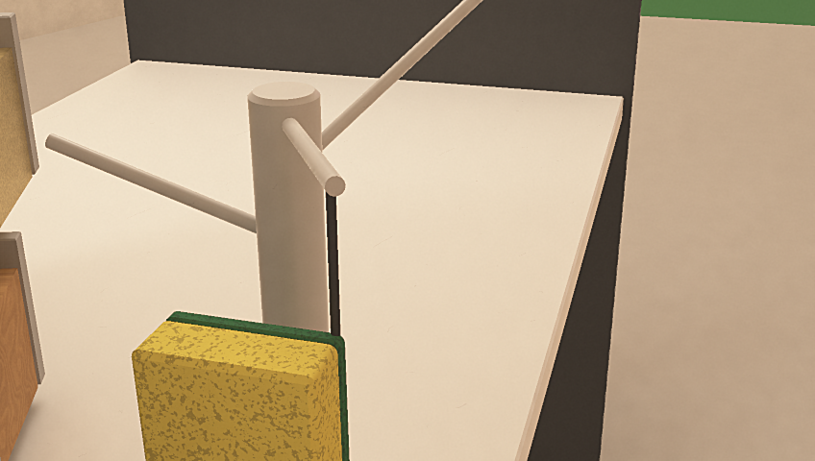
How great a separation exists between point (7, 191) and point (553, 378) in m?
0.970

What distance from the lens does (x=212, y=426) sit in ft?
1.060

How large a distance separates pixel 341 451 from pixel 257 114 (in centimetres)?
13.0

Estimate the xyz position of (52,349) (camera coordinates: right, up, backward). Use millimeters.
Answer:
(-245, -82, -719)

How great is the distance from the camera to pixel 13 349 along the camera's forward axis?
23.74 inches

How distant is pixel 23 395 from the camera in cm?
61.9

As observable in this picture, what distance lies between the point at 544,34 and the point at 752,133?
1998 mm

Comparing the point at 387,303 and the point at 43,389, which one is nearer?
the point at 43,389

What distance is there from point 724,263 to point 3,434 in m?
1.922

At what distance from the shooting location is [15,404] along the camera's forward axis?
60.2cm

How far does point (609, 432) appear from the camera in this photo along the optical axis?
1.698m

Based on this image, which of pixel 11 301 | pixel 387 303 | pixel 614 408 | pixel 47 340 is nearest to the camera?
pixel 11 301

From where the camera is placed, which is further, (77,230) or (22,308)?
(77,230)

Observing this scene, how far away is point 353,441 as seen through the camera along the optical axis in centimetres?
62.1

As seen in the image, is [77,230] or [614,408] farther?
[614,408]

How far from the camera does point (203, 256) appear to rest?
0.853 meters

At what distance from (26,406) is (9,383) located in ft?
0.124

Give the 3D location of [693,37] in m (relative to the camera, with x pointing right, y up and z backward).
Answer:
(1.128, 0.760, -4.107)

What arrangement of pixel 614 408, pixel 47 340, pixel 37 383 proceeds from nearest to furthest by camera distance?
pixel 37 383 < pixel 47 340 < pixel 614 408

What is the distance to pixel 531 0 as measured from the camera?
48.78 inches

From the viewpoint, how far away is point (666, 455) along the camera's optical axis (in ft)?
5.384

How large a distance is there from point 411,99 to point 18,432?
73.6 cm

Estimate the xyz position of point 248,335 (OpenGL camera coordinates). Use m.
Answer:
(-0.050, -0.033, -0.329)
